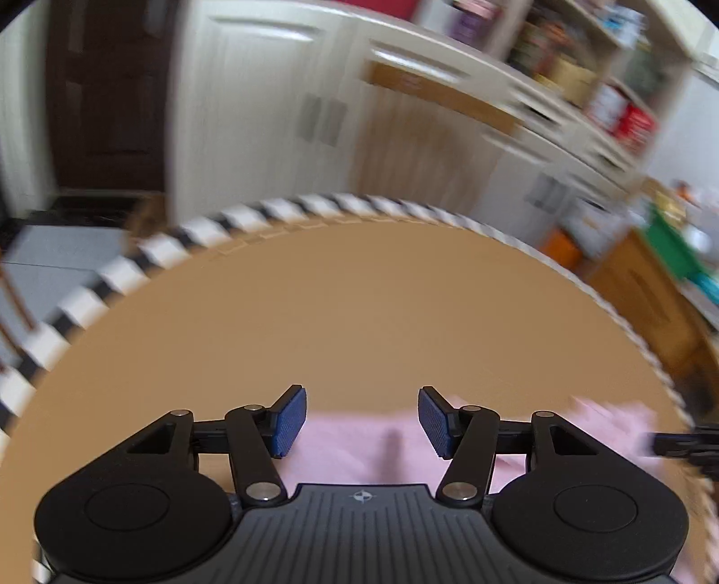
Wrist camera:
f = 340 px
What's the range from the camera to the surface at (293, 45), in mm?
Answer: 692
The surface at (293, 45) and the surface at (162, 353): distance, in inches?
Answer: 34.9
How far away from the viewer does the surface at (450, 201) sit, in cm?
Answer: 103.3
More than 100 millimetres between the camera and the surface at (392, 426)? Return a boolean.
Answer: true
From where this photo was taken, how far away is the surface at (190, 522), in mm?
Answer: 46
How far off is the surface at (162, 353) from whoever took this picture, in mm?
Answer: 223
